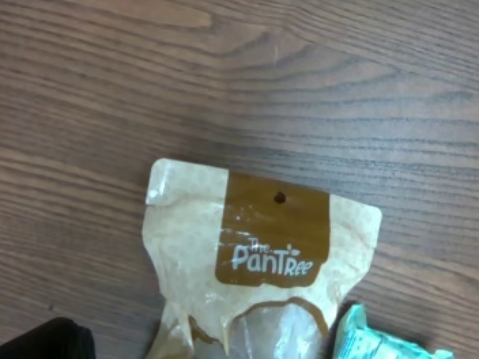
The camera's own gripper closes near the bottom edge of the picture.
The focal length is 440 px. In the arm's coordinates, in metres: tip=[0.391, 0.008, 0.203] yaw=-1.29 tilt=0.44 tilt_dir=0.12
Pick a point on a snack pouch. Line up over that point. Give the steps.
Snack pouch: pixel (260, 242)
Going straight down, the gripper lands at: (274, 242)
Gap right in the picture ≈ -0.008 m
Gap up in the picture ≈ 0.000 m
Picture right, in the arm's axes = (cos(yaw), sin(yaw)) = (cos(-1.29), sin(-1.29)) = (0.277, -0.961)
Picture up, in the arm's axes = (-sin(yaw), cos(yaw)) = (0.961, 0.277)
Move = gap right × picture right + gap up × picture up = -0.008 × (0.277, -0.961) + 0.000 × (0.961, 0.277) = (-0.002, 0.008) m
New position = tip + move = (0.391, 0.008) + (-0.002, 0.008) = (0.389, 0.016) m
Length of the move = √((-0.002)² + 0.008²) = 0.008 m
Lined up already (within 0.02 m)? 0.008 < 0.02, so yes
